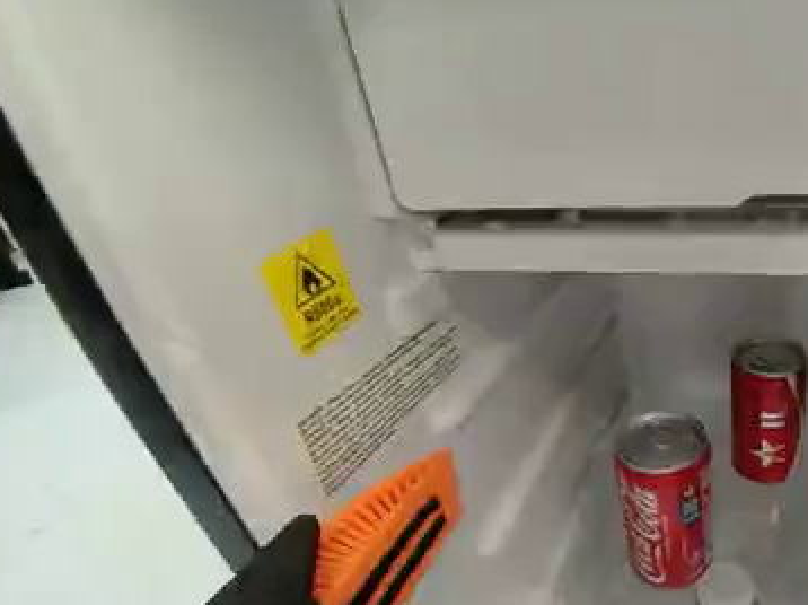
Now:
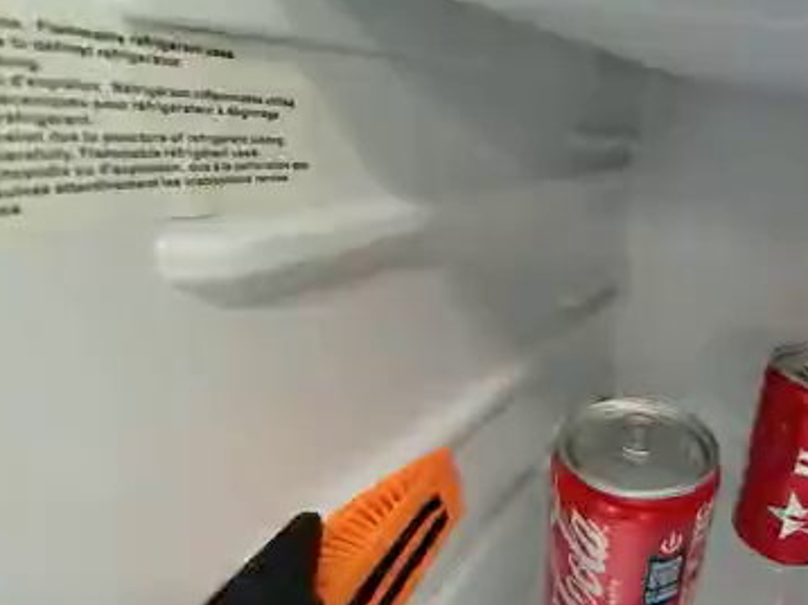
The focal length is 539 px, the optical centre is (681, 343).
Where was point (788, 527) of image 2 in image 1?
[766, 460]
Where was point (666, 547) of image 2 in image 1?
[688, 493]
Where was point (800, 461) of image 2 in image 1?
[763, 419]
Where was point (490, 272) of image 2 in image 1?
[544, 352]
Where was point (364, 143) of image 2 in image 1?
[480, 325]
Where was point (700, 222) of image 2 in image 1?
hidden
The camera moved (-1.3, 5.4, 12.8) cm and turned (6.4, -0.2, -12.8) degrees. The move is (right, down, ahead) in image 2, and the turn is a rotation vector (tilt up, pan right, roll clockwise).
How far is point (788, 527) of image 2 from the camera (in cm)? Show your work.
In image 1: (766, 460)
Lens distortion: small
With the camera's turn undone = (766, 460) rotated by (-6.4, 0.2, 12.8) degrees = (735, 541)
Parallax in x = 735 - 788 = -53 px
Pixels from centre = 735 - 681 = 54 px
Depth = (focal length × move right - pixels from centre × move ahead) / parallax = (539 × (-1.3) - 54 × 12.8) / (-53) = (-700.7 - 691.2) / (-53) = -1391.9 / (-53) = 26.3 cm
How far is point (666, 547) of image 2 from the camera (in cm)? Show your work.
In image 1: (688, 493)
Lens distortion: small
With the camera's turn undone = (688, 493) rotated by (-6.4, 0.2, 12.8) degrees = (649, 558)
Parallax in x = 649 - 666 = -17 px
Pixels from centre = 649 - 681 = -32 px
Depth = (focal length × move right - pixels from centre × move ahead) / parallax = (539 × (-1.3) - (-32) × 12.8) / (-17) = (-700.7 - (-409.6)) / (-17) = -291.1 / (-17) = 17.1 cm
